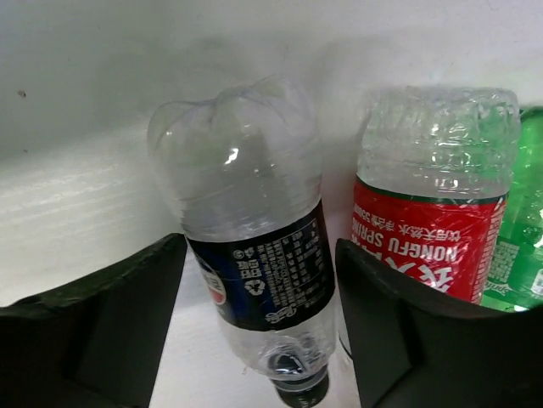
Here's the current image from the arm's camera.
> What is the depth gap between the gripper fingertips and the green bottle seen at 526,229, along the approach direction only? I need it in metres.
Roughly 0.008 metres ahead of the tips.
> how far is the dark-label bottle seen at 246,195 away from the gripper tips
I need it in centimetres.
That's about 3.9 centimetres.
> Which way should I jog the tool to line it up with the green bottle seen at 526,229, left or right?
Looks like right.
